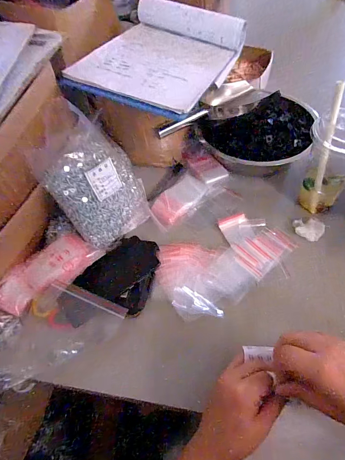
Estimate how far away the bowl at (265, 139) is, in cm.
56.8
